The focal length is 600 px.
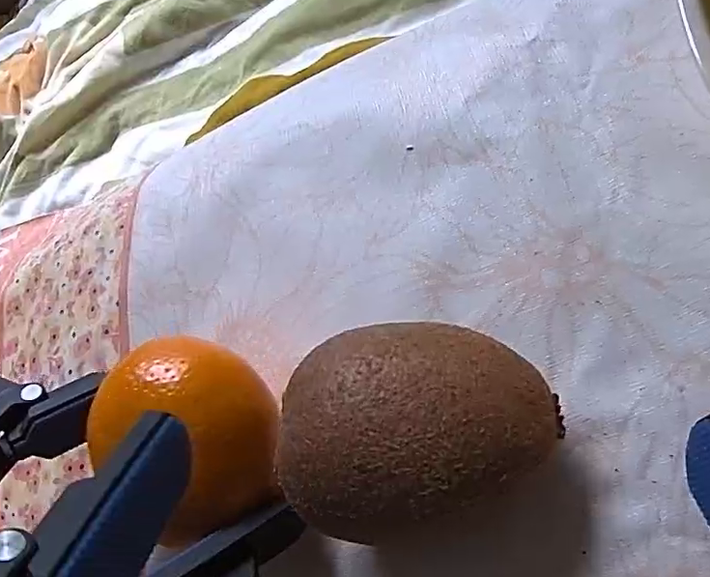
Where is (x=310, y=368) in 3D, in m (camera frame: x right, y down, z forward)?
(-0.010, 0.017, 0.126)

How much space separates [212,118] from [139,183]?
318 mm

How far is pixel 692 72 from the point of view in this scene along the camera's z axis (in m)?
0.142

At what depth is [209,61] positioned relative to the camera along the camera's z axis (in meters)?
0.593

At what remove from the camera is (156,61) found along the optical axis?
0.632 m

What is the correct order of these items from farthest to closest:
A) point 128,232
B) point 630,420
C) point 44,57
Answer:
1. point 44,57
2. point 128,232
3. point 630,420

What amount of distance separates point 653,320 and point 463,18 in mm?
131

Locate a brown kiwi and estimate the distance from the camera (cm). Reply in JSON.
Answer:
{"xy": [419, 430], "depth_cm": 11.0}

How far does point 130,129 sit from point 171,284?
48.6 cm

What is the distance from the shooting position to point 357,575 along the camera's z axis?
142 mm

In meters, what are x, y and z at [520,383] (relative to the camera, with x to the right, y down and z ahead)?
(0.033, 0.019, 0.115)

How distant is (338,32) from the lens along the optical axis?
492 millimetres

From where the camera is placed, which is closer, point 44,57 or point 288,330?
point 288,330

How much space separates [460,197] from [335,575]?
11.1 cm

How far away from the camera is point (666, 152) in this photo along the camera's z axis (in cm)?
13.9

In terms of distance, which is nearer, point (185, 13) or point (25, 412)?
point (25, 412)

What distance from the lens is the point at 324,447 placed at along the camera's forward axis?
0.115m

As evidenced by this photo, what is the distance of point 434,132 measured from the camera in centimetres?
17.8
